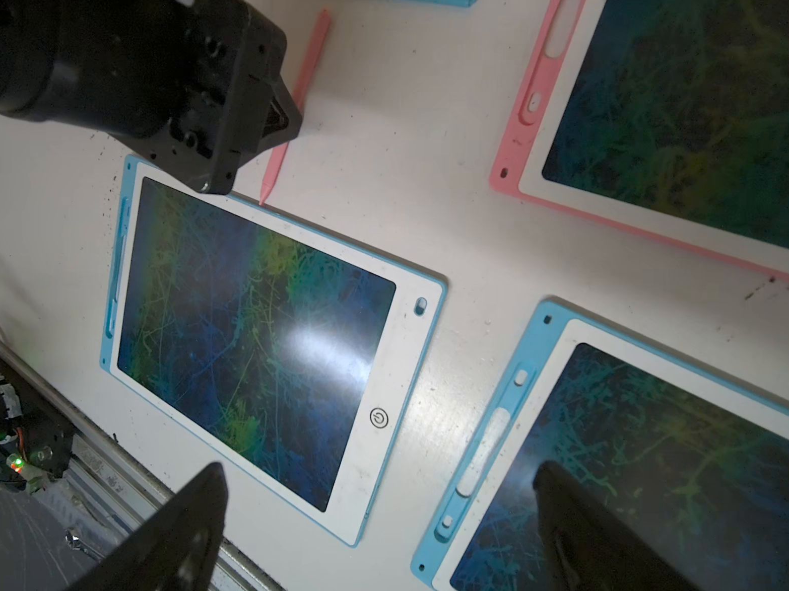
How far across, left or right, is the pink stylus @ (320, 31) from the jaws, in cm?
left by 3.6 centimeters
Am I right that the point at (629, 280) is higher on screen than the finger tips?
yes
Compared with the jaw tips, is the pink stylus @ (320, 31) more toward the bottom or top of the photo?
top
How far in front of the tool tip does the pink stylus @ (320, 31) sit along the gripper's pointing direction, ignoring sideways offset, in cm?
19.8 centimeters
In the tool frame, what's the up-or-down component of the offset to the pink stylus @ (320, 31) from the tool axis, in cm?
up by 13.1 centimeters
